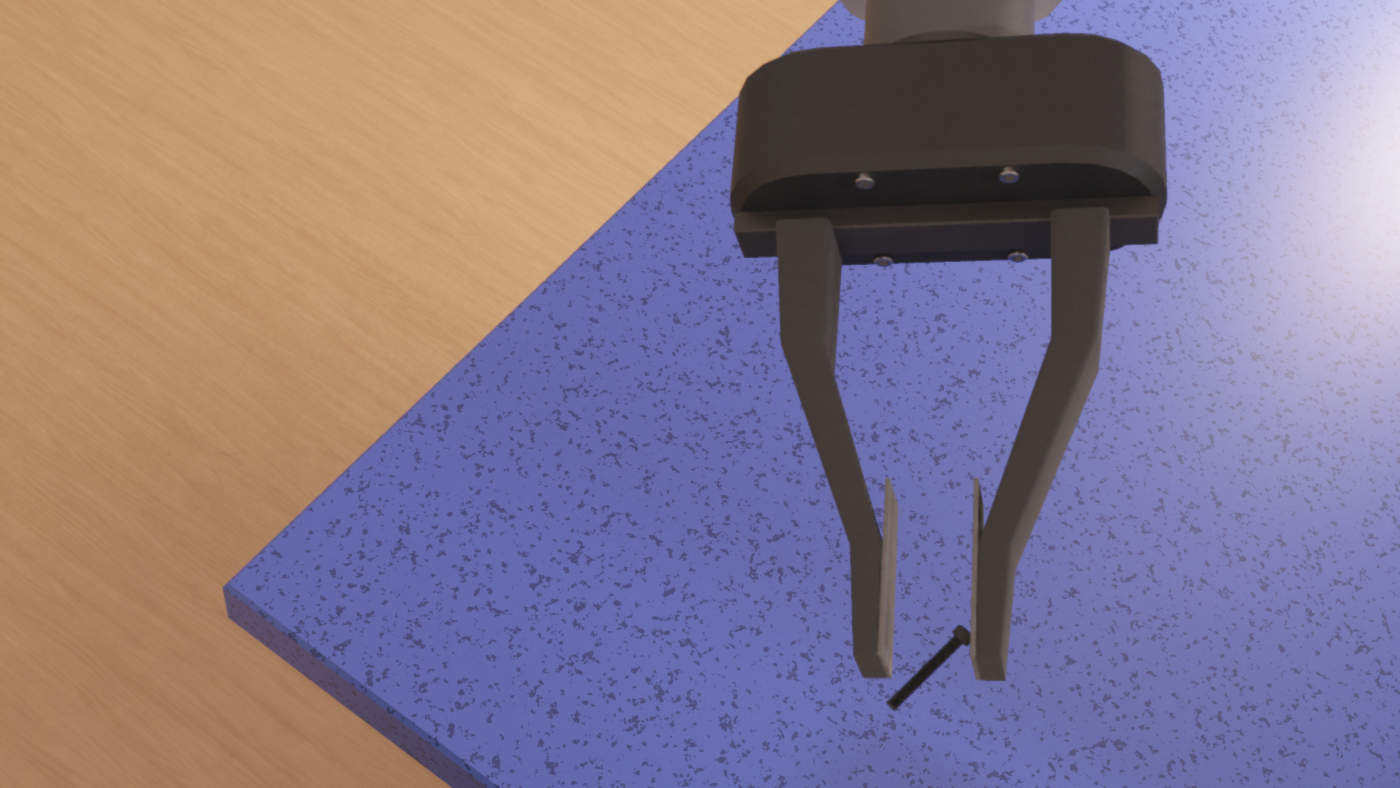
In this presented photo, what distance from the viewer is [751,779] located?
0.683 meters

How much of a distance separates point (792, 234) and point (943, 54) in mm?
56

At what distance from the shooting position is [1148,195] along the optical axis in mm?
423

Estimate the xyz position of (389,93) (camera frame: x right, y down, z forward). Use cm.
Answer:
(-34.3, -33.2, 197.3)

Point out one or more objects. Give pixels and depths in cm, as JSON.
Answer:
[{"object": "bolt", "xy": [930, 666], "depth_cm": 39.0}]

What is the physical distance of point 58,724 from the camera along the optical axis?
4.962 feet

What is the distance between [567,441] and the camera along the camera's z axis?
29.95 inches

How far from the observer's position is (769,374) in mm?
794

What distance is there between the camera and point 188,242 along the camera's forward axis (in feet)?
5.973

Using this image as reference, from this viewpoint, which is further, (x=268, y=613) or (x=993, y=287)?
(x=993, y=287)

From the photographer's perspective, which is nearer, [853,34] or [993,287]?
[993,287]

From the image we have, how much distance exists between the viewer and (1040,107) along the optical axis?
0.418 meters

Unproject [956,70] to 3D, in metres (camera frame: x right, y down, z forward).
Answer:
(0.061, -0.077, 0.428)

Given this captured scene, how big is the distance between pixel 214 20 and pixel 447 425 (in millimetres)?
1388

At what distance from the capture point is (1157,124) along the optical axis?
42.6 cm

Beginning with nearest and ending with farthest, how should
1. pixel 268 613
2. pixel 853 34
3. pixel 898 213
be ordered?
pixel 898 213 → pixel 268 613 → pixel 853 34

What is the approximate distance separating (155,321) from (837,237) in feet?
4.715

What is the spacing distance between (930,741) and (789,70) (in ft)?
1.137
